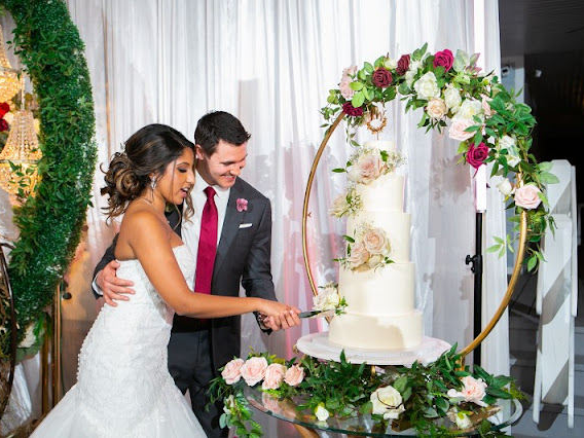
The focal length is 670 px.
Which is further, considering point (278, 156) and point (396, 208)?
point (278, 156)

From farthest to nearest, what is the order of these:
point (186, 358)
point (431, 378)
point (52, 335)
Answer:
point (52, 335) → point (186, 358) → point (431, 378)

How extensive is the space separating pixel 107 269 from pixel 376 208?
1.08m

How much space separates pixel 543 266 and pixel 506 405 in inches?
81.2

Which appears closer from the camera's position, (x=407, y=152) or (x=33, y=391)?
(x=407, y=152)

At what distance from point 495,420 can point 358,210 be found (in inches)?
37.2

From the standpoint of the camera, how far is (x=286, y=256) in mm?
4109

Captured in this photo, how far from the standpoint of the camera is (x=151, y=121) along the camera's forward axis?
14.8ft

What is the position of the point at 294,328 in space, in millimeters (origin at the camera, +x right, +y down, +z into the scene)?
(16, 668, 4113)

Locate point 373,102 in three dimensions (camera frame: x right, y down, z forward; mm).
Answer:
(364, -520, 3001)

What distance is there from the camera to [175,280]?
2.36 m

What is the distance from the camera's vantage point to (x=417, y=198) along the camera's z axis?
12.2 feet

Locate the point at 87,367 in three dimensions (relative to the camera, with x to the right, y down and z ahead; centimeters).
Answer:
(-75, 55, 248)

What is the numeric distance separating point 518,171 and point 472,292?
3.89 ft

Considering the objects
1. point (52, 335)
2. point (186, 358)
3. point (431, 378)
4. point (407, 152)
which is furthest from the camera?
point (52, 335)

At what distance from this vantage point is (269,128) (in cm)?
417

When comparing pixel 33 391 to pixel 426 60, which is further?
pixel 33 391

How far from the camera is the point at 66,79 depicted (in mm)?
4061

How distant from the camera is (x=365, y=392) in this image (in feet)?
7.64

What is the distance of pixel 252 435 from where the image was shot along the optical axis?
8.11ft

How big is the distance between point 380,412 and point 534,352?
346 centimetres

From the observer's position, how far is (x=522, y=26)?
7223 millimetres

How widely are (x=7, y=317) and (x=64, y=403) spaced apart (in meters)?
1.83
